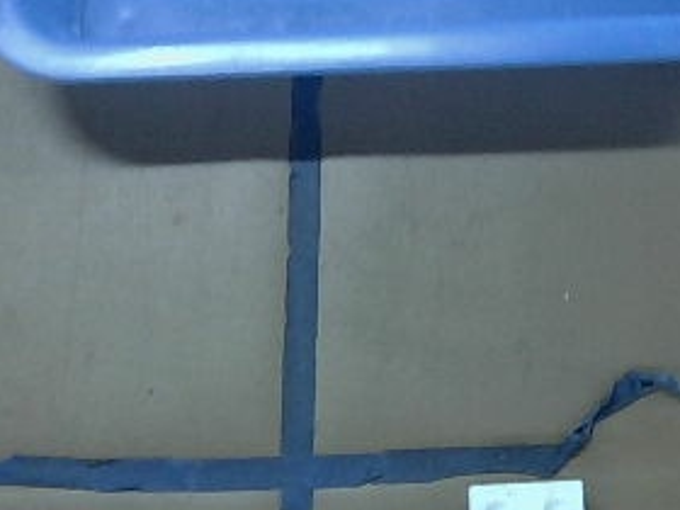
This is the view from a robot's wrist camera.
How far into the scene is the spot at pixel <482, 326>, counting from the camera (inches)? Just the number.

13.4

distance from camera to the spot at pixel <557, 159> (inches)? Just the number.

13.9

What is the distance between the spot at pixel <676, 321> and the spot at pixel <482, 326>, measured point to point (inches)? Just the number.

2.3

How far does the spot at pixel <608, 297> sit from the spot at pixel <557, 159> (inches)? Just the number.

1.9

